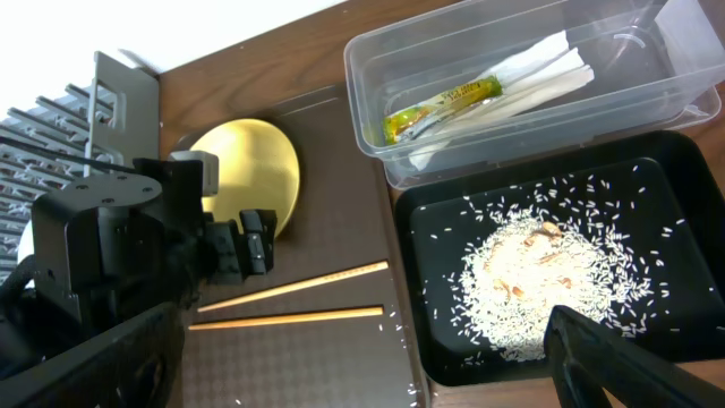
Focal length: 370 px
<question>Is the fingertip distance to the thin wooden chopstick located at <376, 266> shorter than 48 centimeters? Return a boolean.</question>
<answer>true</answer>
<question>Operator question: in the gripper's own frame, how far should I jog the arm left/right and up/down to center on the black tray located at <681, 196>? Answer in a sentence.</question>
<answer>You'd move 29.5 centimeters to the right and 6.4 centimeters down.</answer>
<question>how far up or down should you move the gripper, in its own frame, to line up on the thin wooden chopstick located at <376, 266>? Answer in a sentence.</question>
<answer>Shift 15.8 centimeters down.</answer>
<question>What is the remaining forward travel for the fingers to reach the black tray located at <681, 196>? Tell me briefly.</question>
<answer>Around 23.7 centimeters forward.</answer>
